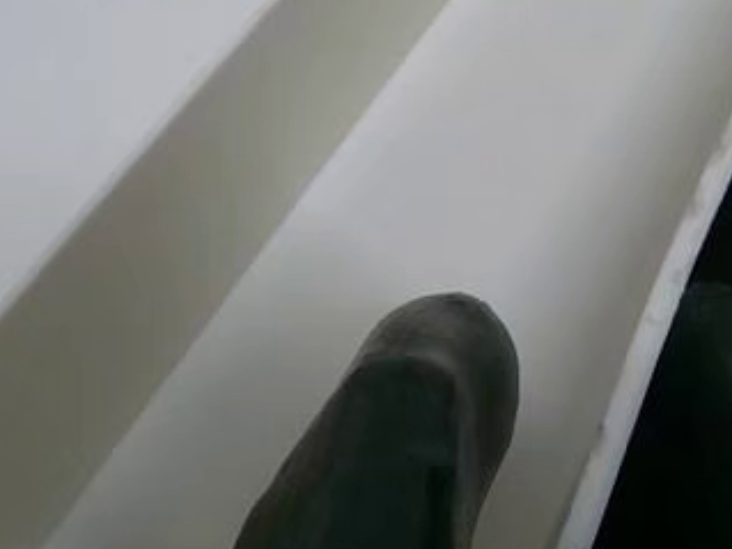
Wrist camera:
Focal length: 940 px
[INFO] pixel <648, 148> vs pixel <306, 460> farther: pixel <648, 148>
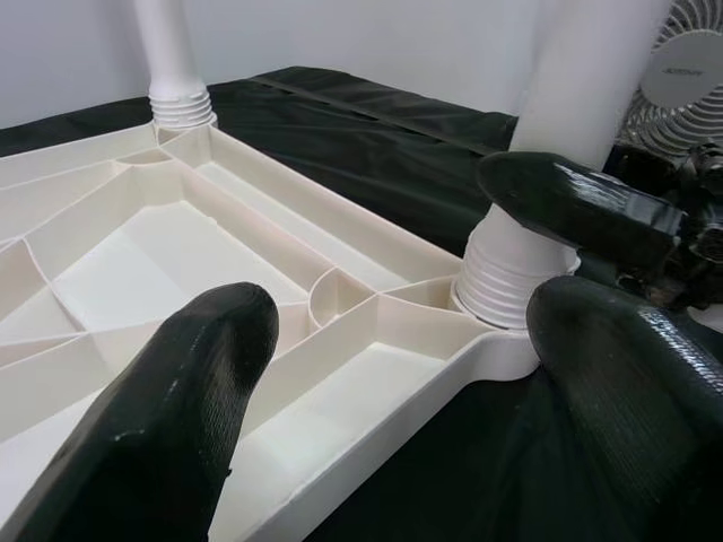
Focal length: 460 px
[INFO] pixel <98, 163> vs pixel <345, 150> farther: pixel <345, 150>
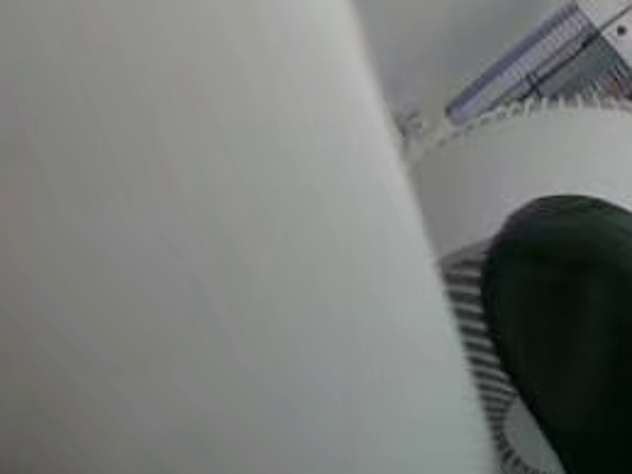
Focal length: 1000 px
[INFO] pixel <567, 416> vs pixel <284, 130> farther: pixel <567, 416>
